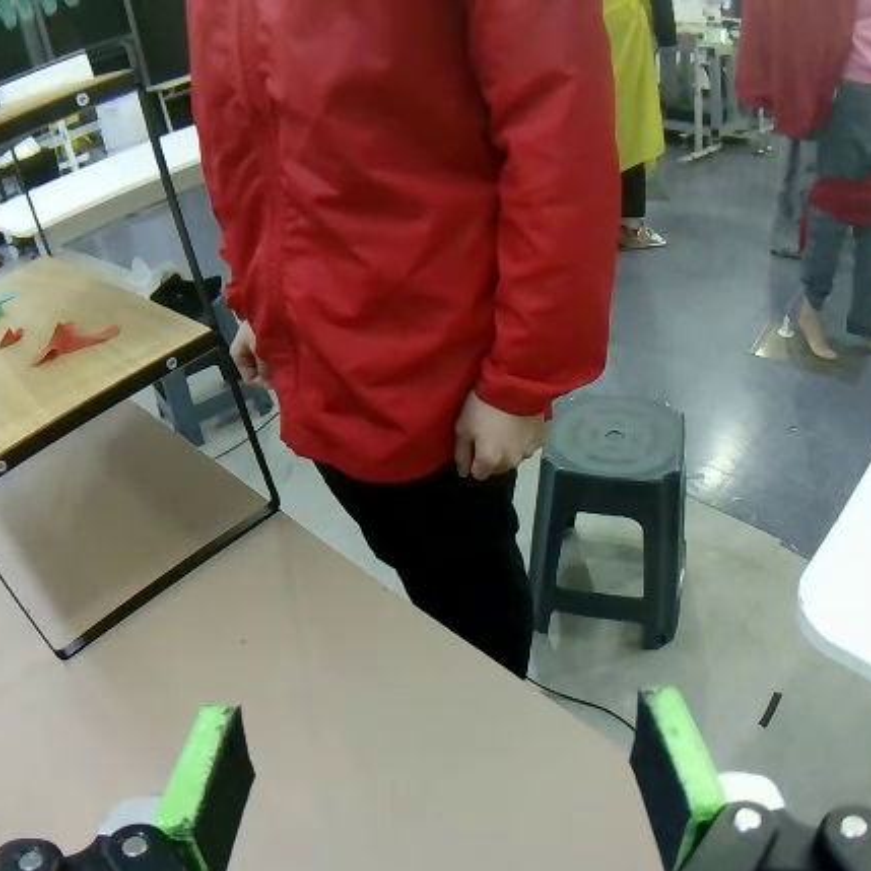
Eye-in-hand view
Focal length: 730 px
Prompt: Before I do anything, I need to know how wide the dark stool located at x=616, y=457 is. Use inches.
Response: 11.3 inches

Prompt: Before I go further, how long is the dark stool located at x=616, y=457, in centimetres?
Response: 44.1 centimetres

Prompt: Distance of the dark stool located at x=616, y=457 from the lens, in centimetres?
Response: 127.3 centimetres

